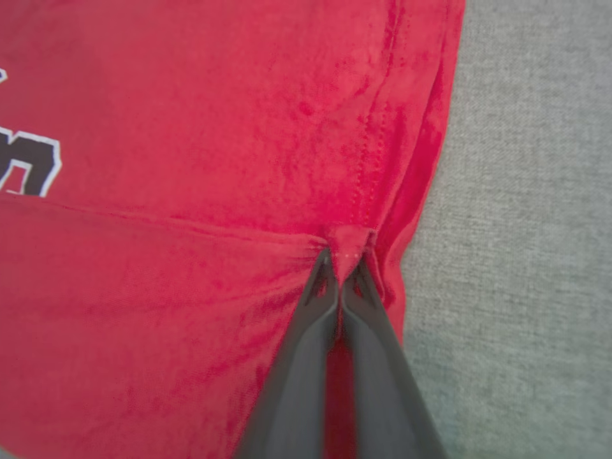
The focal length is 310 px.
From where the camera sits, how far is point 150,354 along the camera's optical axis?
0.10 m

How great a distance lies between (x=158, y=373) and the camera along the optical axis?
0.10 meters

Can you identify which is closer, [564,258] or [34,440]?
[564,258]

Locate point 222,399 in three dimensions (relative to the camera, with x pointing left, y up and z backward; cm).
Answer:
(2.5, -5.1, -9.5)

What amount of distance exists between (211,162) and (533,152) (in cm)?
11.0

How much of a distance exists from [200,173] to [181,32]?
0.07 metres

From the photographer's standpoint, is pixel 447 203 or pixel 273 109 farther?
pixel 273 109

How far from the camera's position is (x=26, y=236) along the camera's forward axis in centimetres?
13.2

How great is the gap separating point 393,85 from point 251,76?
0.06 m

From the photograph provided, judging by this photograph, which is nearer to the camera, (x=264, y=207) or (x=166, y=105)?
(x=264, y=207)

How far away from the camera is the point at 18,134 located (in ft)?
0.50

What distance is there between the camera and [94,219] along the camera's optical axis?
0.410ft

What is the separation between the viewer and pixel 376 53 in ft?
0.38

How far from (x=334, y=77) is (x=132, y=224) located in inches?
3.65

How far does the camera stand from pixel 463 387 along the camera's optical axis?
0.274 ft

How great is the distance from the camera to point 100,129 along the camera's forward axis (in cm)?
13.9

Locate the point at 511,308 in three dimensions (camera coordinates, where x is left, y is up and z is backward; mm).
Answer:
(-58, -22, -85)

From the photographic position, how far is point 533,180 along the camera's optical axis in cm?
9.2

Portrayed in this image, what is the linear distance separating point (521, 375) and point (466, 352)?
0.049ft

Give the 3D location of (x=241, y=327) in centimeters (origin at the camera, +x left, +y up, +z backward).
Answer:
(2.0, -3.1, -10.0)

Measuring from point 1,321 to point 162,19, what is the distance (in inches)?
5.76
